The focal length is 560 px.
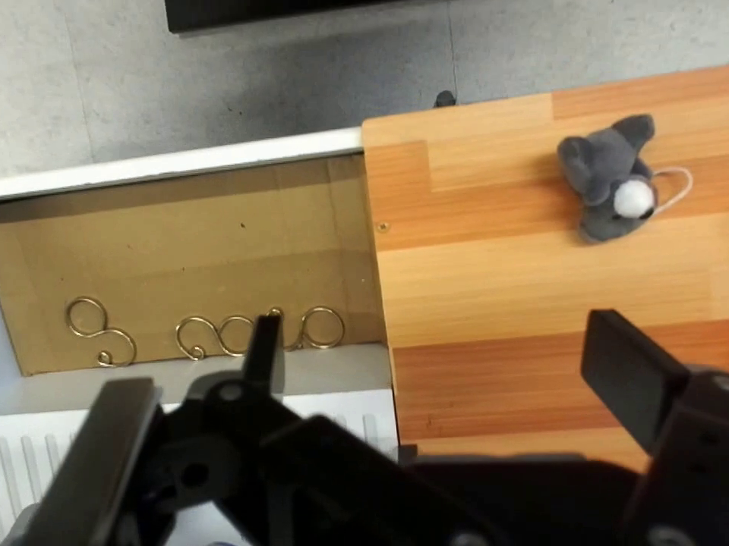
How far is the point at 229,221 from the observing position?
430 millimetres

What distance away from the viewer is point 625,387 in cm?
14.1

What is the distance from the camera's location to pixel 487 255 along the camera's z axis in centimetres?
31.6

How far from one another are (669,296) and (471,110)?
14.8 centimetres

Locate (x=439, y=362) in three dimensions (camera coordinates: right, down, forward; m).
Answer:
(0.044, 0.053, 0.330)

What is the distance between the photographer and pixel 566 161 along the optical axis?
0.923 feet

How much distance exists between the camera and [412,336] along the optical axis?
12.94 inches

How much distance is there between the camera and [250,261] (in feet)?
1.44

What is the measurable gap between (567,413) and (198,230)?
294 millimetres

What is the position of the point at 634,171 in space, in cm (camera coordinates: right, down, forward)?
(13.4, -5.1, 28.3)

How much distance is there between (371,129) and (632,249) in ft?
0.52

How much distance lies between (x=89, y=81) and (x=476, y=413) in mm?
848

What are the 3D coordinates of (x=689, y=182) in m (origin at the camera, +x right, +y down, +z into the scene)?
(0.170, -0.048, 0.299)

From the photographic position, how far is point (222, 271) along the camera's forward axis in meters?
0.44

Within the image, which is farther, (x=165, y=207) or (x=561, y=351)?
(x=165, y=207)

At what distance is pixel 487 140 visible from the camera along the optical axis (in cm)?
30.7

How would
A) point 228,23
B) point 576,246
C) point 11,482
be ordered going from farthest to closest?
point 228,23
point 11,482
point 576,246

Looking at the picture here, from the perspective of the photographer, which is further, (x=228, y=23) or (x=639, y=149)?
(x=228, y=23)

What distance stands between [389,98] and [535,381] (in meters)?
0.62

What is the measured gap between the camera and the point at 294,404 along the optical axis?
348 millimetres

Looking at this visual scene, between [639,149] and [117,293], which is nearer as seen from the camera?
[639,149]

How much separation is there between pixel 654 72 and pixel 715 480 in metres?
0.87

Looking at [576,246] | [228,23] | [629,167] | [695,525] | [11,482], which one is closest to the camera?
[695,525]
